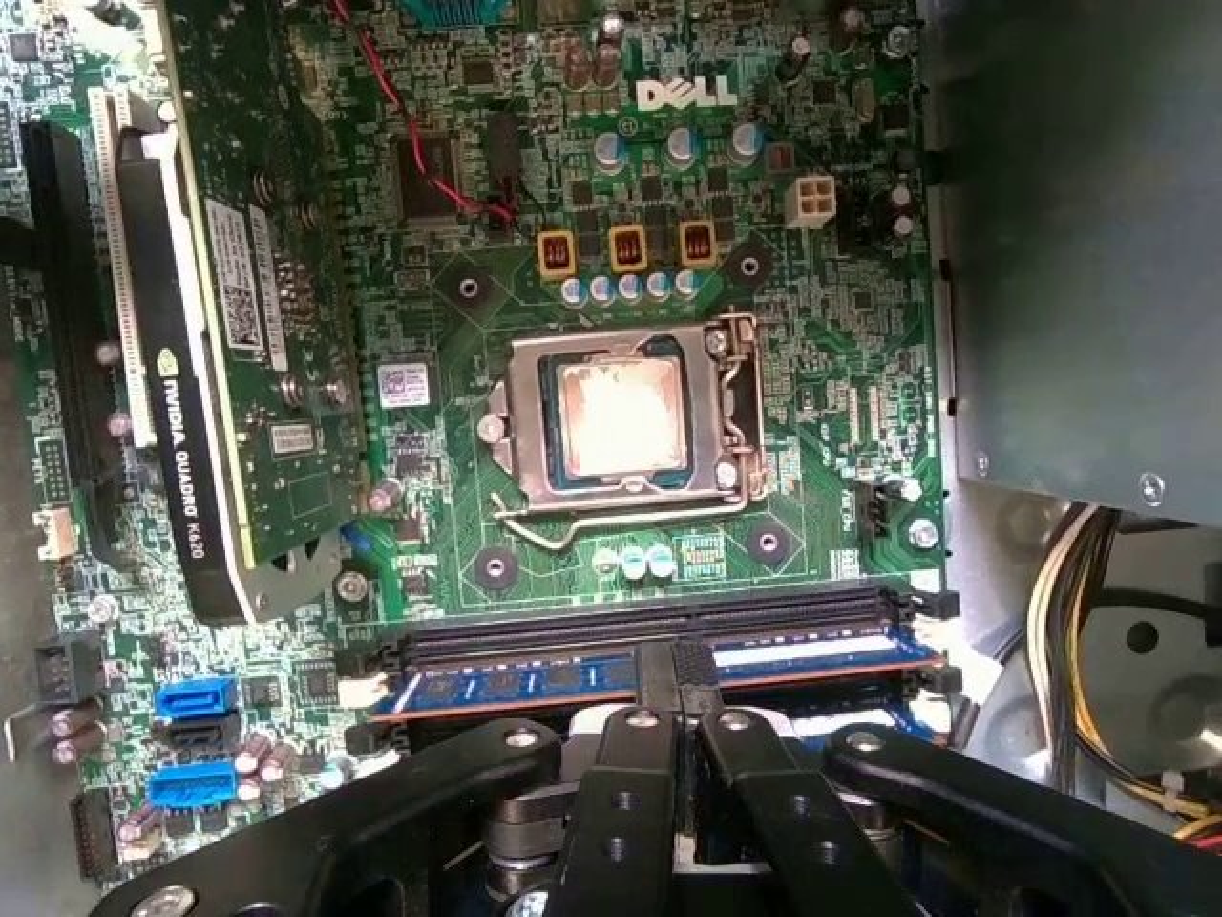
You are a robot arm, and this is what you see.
To pick up the processor socket at pixel (642, 419), how wide is it across (m)? Tell me briefly.
Answer: Just about 0.051 m.
Quick one: depth of the green motherboard at pixel (558, 329) (m)? Answer in a sentence.
Answer: The green motherboard at pixel (558, 329) sits about 0.200 m away.
I'm curious how long the processor socket at pixel (642, 419) is. In m, please. Answer in a sentence.
Answer: I make the processor socket at pixel (642, 419) about 0.073 m.
